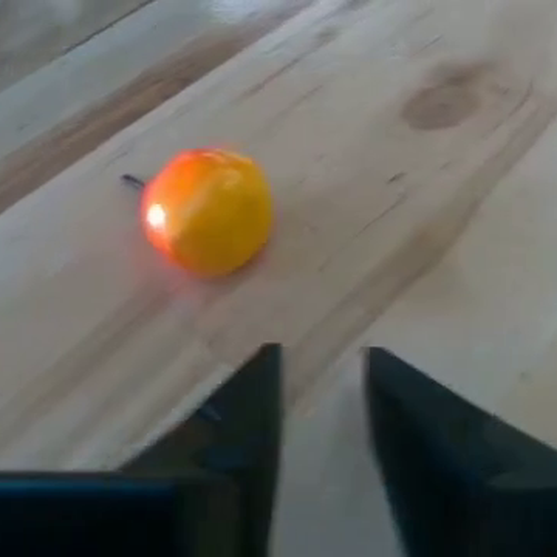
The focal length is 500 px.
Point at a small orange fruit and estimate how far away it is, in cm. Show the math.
Position in the image: (206, 208)
Opposite edges: (165, 254), (256, 164)
Size in the image = √((256 - 165)² + (254 - 164)²) = 128 px
True size ≈ 3.3 cm
Distance from the camera = focal length × true size / size in the image = 500 × 3.3 / 128 = 12.9 cm
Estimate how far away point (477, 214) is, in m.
0.150
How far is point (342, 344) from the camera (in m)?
0.132
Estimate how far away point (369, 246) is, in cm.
14.5
